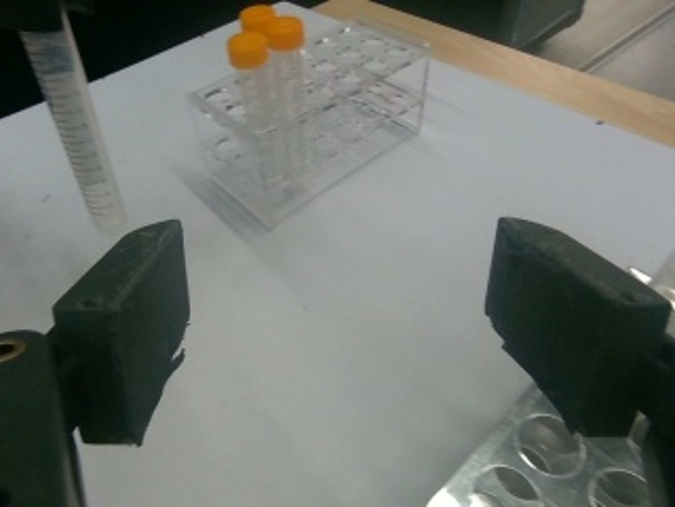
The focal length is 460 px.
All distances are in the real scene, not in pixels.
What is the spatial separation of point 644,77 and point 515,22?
61.3 cm

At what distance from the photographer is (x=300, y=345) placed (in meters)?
0.255

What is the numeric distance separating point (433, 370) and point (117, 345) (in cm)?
20.2

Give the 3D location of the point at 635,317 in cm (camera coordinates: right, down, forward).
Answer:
(4.5, 1.0, 7.2)

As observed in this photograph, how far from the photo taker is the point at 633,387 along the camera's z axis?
77 millimetres

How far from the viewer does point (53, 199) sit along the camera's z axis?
0.342m

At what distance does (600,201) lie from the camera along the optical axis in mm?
320

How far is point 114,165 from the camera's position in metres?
0.367

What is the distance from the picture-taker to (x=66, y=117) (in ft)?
0.563

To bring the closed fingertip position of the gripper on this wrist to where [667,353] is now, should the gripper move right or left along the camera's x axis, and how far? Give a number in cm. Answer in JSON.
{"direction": "right", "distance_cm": 5.0}

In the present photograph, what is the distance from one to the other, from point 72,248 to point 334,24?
0.382 metres

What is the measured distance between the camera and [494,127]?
379 millimetres

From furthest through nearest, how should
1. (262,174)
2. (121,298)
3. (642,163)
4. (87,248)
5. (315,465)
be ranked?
(642,163), (87,248), (262,174), (315,465), (121,298)

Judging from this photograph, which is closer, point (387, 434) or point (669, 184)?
point (387, 434)

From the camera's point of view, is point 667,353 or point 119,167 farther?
point 119,167

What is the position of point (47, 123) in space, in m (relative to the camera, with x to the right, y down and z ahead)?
(-0.274, -0.123, 0.413)

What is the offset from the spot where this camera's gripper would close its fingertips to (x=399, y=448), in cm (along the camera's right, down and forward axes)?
(2.8, 8.6, 10.6)

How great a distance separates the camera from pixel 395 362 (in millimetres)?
248

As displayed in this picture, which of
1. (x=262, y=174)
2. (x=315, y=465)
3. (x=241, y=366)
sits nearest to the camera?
(x=315, y=465)

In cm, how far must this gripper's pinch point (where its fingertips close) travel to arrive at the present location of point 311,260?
18.3

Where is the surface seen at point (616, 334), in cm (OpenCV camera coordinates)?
(4.3, 1.2, 7.3)

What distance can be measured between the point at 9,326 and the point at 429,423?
0.253 metres

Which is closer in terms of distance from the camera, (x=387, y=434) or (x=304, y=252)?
(x=387, y=434)

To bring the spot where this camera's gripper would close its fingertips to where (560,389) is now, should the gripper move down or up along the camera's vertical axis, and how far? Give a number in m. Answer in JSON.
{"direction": "down", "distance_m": 0.017}

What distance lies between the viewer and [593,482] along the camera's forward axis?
0.456ft

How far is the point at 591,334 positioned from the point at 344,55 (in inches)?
11.78
